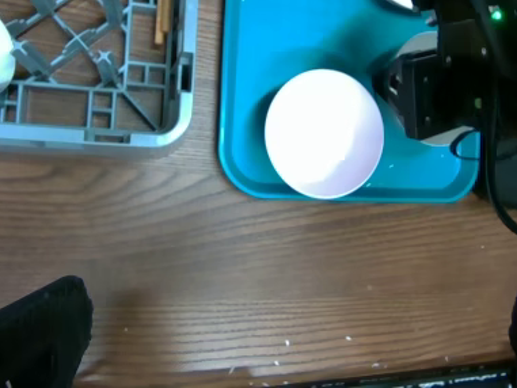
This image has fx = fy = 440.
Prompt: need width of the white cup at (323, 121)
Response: ~11 centimeters.

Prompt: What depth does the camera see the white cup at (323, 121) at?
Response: ~44 centimeters.

